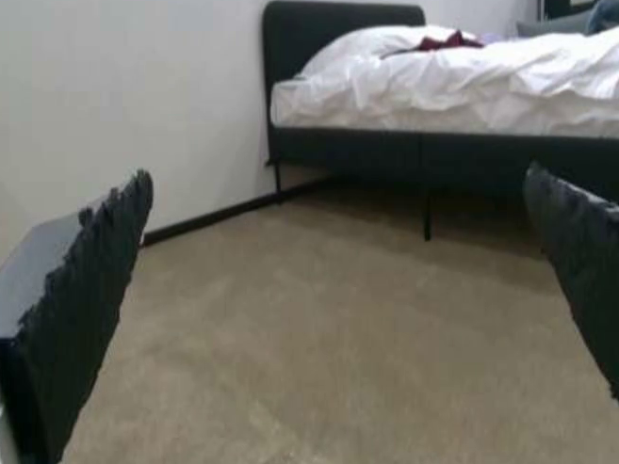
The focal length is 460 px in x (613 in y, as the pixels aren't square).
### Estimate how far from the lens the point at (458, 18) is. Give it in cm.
346.9 cm.

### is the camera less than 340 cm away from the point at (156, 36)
Yep.

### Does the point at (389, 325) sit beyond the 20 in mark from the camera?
Yep.

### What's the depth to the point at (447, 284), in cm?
145.5 cm.

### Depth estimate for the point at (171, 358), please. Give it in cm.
124.1 cm.

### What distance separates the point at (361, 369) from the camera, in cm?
111.2 cm.

